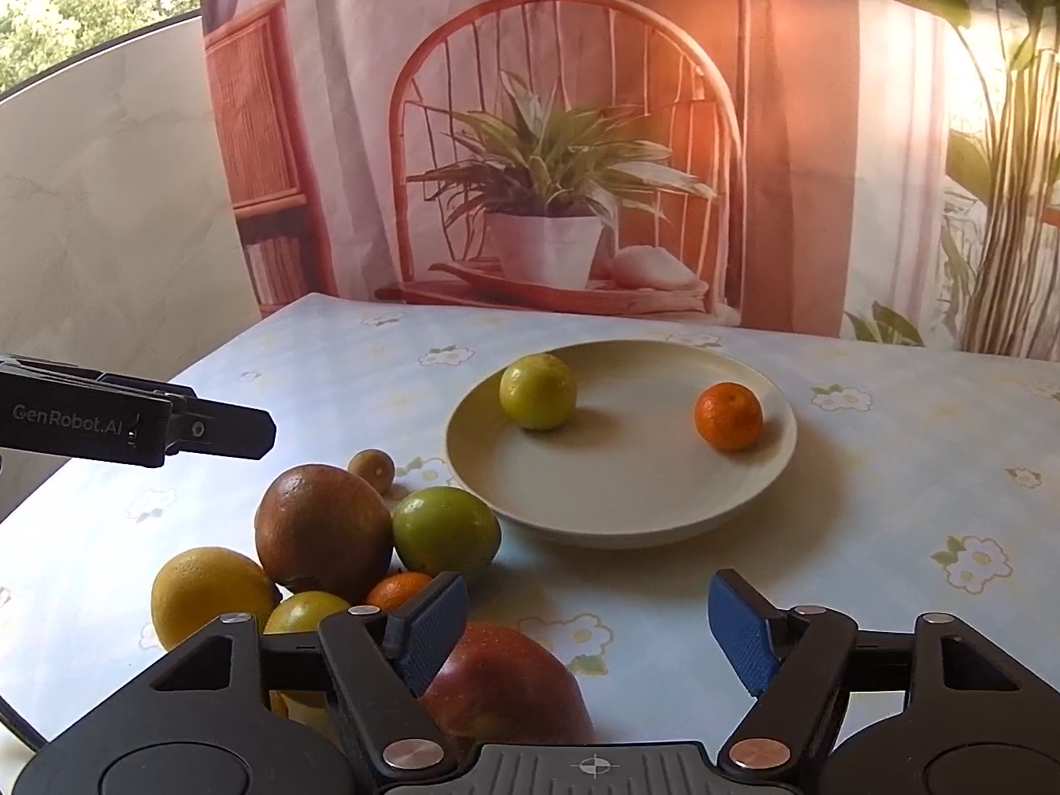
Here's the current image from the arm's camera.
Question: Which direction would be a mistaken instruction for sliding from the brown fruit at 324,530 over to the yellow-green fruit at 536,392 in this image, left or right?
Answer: left

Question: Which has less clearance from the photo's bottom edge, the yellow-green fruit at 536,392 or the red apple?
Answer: the red apple

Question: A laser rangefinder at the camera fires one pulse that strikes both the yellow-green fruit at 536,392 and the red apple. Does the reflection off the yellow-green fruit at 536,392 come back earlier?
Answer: no

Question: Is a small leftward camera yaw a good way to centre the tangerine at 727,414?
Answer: no

